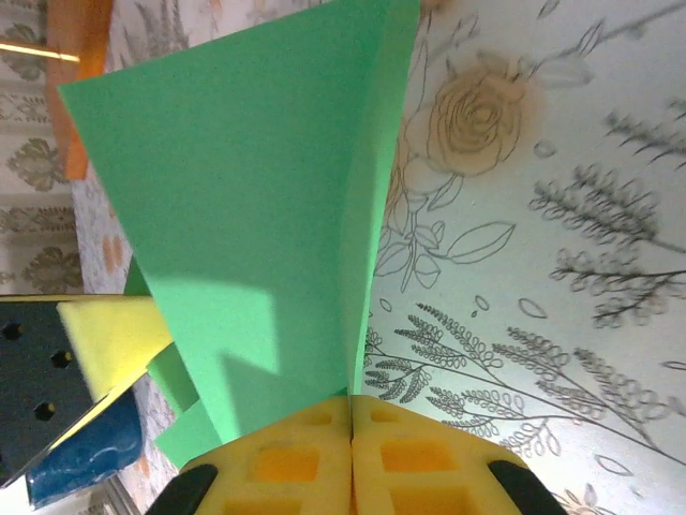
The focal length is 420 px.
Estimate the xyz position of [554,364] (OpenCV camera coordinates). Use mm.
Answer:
(49, 25, 97)

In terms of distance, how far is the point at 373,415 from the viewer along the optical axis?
0.264 ft

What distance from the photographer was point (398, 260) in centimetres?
13.0

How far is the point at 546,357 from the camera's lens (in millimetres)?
99

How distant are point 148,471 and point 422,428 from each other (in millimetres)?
409

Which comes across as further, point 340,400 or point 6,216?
point 6,216

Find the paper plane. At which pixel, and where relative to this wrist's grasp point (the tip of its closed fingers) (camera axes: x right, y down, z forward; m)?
[248, 205], offset (-0.027, -0.049, 0.018)

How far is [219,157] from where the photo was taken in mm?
108

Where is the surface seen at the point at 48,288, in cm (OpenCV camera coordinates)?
(-39.3, 4.1, 54.7)

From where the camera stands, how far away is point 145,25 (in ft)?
0.866

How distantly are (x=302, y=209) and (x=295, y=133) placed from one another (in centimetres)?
2.0

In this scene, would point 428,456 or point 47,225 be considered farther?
point 47,225

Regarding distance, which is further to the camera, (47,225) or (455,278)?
(47,225)

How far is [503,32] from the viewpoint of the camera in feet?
0.319

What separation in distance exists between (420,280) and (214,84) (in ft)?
0.253

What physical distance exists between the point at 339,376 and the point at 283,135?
0.222ft

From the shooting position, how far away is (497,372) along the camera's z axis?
0.109 m

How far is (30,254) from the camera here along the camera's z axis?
0.534 m
